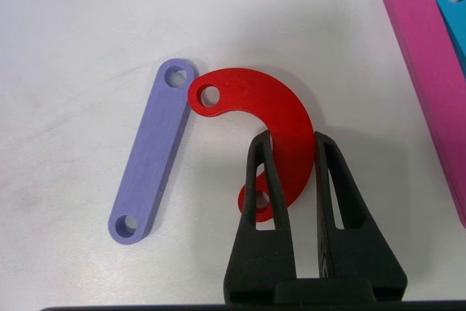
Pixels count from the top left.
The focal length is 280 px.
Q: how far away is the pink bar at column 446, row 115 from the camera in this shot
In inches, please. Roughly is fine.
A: 5 in from the camera.
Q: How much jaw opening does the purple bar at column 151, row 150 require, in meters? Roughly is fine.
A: 0.02 m, roughly.
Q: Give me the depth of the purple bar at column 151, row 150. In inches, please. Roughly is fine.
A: Approximately 5 in.
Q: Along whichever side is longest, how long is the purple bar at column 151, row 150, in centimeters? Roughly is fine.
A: 9 cm or so.
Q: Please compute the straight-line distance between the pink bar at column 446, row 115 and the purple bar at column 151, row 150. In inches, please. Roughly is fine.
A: Looks like 5 in.
